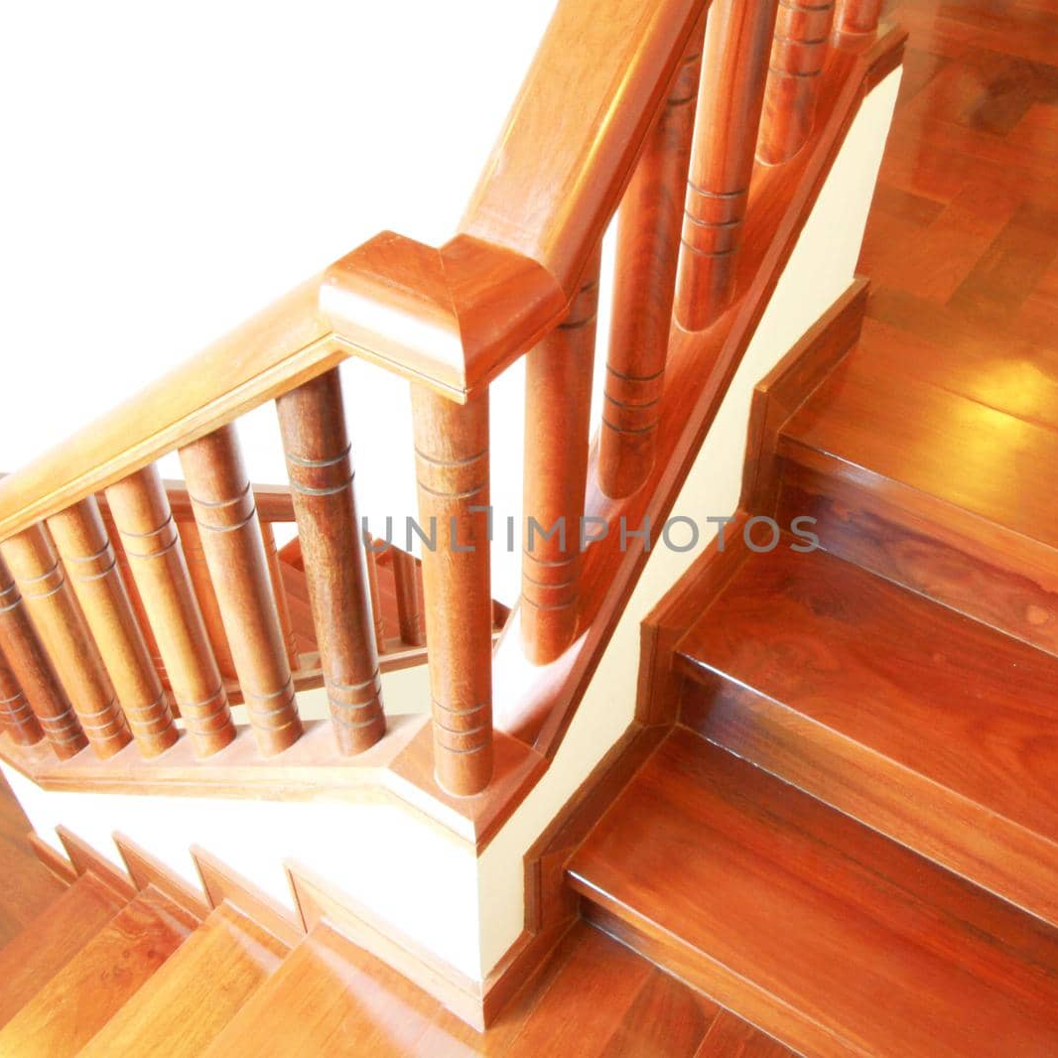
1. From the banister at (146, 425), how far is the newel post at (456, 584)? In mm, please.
379 millimetres
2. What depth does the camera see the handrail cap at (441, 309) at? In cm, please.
125.7 centimetres
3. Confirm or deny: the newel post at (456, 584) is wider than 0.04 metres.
yep
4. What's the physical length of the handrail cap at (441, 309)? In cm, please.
20.9 centimetres
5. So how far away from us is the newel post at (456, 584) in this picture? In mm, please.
1526 millimetres
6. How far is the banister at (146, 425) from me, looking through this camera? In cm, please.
159.5 centimetres
